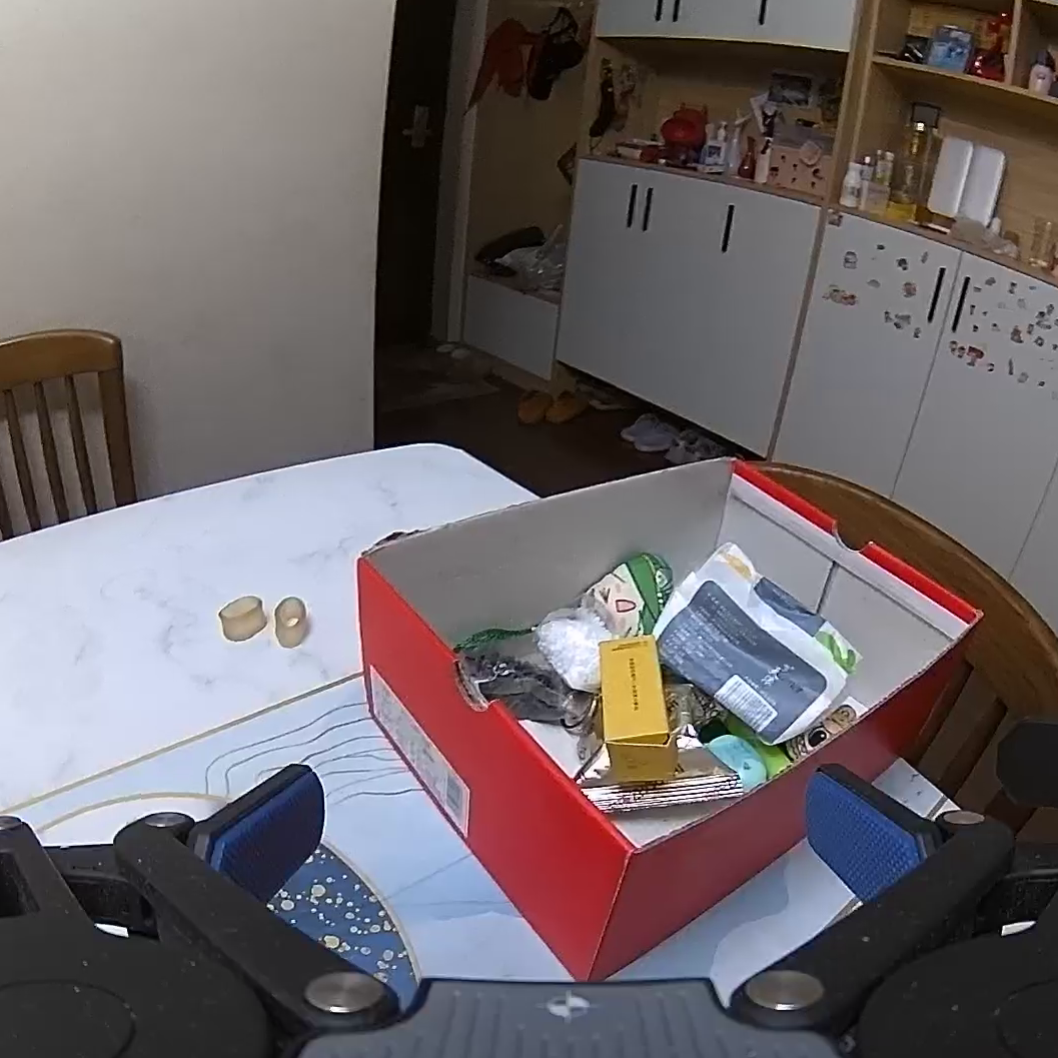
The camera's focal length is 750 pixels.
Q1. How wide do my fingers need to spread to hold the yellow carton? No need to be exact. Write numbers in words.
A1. three centimetres

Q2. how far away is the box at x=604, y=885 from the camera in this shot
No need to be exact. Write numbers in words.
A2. twenty-five centimetres

